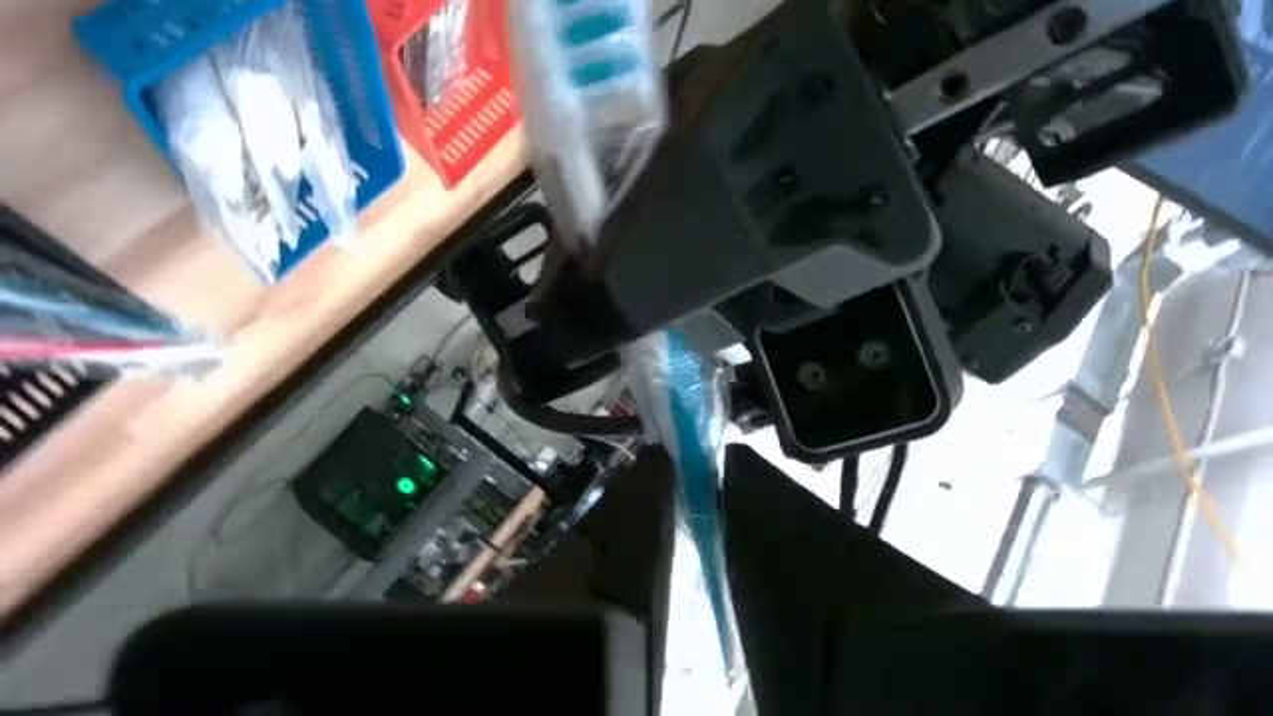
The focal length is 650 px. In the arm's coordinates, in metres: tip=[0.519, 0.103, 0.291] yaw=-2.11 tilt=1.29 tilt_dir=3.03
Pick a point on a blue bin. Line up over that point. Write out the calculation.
Blue bin: pixel (144, 36)
Where the gripper would land: above the image
Offset right in the image ≈ 0.018 m
Offset up in the image ≈ -0.119 m
Image right, in the arm's axes = (cos(yaw), sin(yaw)) = (cos(-2.11), sin(-2.11)) = (-0.513, -0.858)
Image up, in the arm's axes = (-sin(yaw), cos(yaw)) = (0.858, -0.513)
Move = offset right × image right + offset up × image up = 0.018 × (-0.513, -0.858) + (-0.119) × (0.858, -0.513) = (-0.111, 0.046) m
New position = tip + move = (0.519, 0.103) + (-0.111, 0.046) = (0.408, 0.149) m
Length of the move = √((-0.111)² + 0.046²) = 0.120 m
Lined up before moving (within 0.02 m)? 0.120 ≥ 0.02, so no
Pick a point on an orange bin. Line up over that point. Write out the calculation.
Orange bin: pixel (452, 130)
Where the gripper would land: above the image
Offset right in the image ≈ 0.112 m
Offset up in the image ≈ -0.327 m
Image right, in the arm's axes = (cos(yaw), sin(yaw)) = (cos(-2.11), sin(-2.11)) = (-0.513, -0.858)
Image up, in the arm's axes = (-sin(yaw), cos(yaw)) = (0.858, -0.513)
Move = offset right × image right + offset up × image up = 0.112 × (-0.513, -0.858) + (-0.327) × (0.858, -0.513) = (-0.338, 0.072) m
New position = tip + move = (0.519, 0.103) + (-0.338, 0.072) = (0.181, 0.175) m
Length of the move = √((-0.338)² + 0.072²) = 0.346 m
Lined up before moving (within 0.02 m)? 0.346 ≥ 0.02, so no
